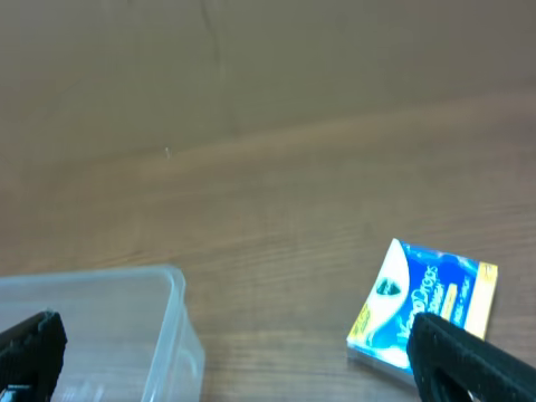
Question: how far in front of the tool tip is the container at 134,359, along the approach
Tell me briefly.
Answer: 0.168 meters ahead.

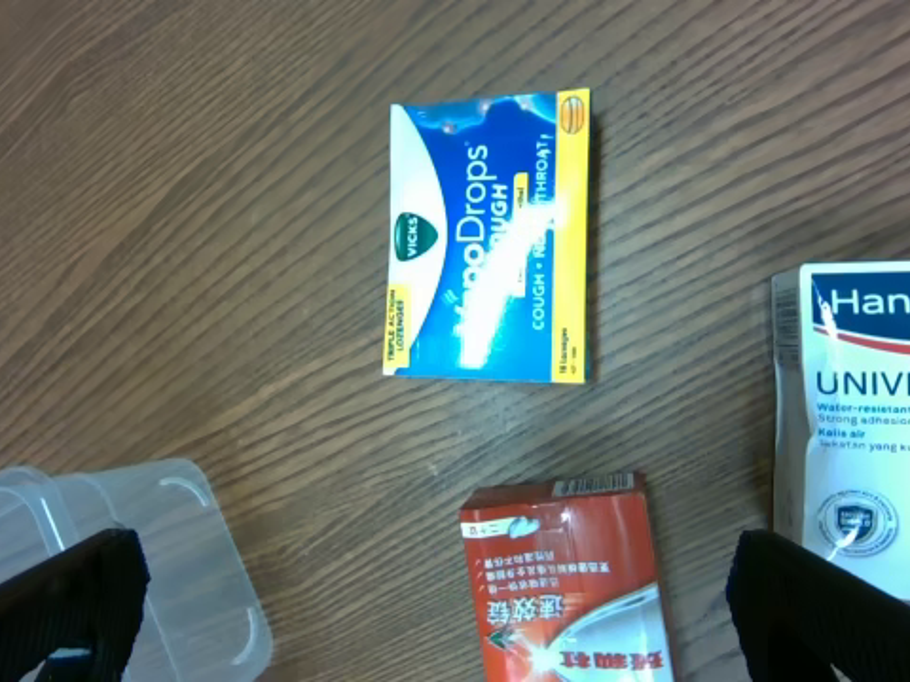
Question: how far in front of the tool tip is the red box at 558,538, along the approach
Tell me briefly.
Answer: 0.104 meters ahead.

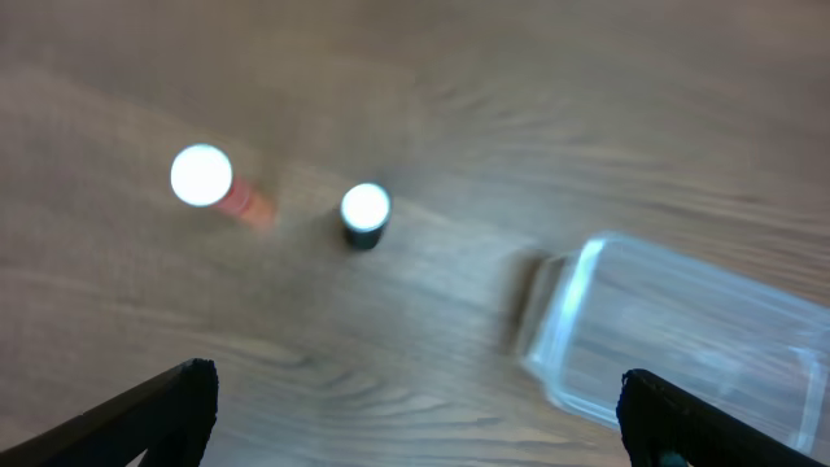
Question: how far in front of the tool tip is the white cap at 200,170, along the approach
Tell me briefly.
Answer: 0.165 meters ahead.

